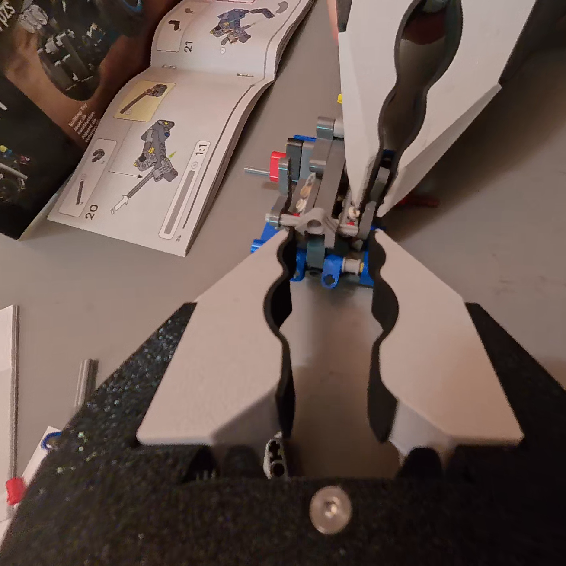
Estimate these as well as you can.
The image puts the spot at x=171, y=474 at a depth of 6.2 centimeters.
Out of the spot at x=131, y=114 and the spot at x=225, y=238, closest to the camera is the spot at x=225, y=238.
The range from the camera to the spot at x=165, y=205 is 21.3 centimeters.
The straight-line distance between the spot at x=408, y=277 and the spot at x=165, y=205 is 16.0 centimeters.
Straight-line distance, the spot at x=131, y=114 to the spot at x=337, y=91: 13.7 centimeters.
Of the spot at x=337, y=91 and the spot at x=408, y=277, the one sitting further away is the spot at x=337, y=91.
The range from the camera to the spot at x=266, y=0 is 25.8 centimeters.
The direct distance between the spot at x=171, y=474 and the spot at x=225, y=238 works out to 14.8 centimeters.
